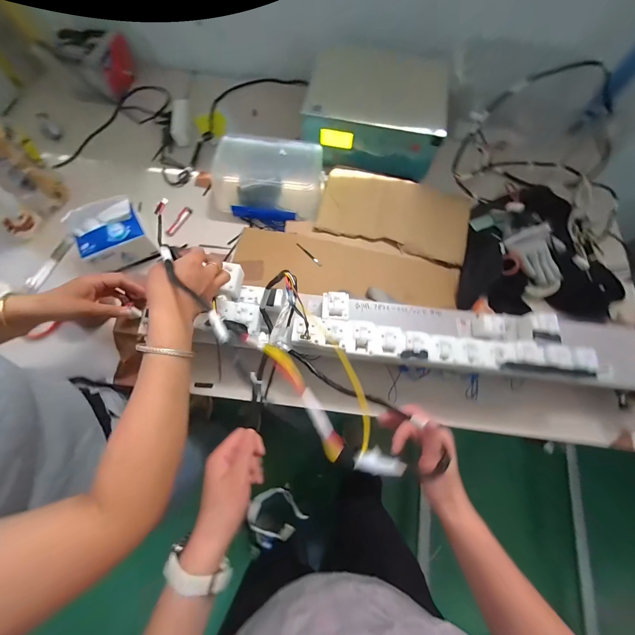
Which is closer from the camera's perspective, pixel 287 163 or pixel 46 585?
pixel 46 585

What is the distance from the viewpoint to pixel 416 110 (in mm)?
727

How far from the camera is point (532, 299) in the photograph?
0.608 meters

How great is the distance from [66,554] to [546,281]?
825mm

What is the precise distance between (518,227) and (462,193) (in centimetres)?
14.7

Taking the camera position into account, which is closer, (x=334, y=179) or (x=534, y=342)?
(x=534, y=342)

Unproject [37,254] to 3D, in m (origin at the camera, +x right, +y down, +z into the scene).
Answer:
(-0.661, -0.149, 0.659)

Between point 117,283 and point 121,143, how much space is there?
0.502 meters

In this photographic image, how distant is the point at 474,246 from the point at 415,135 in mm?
275

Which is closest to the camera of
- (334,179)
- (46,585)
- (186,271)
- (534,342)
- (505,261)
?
(46,585)

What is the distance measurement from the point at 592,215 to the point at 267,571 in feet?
3.555

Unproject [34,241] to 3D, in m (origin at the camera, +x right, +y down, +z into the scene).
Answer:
(-0.662, -0.177, 0.654)

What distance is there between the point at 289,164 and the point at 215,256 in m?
0.274

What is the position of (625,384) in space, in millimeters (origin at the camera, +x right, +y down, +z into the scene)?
(545, 118, 495)

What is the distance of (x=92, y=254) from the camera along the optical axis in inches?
21.04

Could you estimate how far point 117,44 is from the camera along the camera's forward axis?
0.758 metres

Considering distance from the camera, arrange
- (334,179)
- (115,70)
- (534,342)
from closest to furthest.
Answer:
(534,342) → (334,179) → (115,70)

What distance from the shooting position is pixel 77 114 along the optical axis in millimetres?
746

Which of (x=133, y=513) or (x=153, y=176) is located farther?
(x=153, y=176)

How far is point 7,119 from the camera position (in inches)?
27.28

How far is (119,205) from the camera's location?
0.544 meters

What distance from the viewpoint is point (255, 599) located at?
0.534m

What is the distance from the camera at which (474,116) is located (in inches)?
24.82
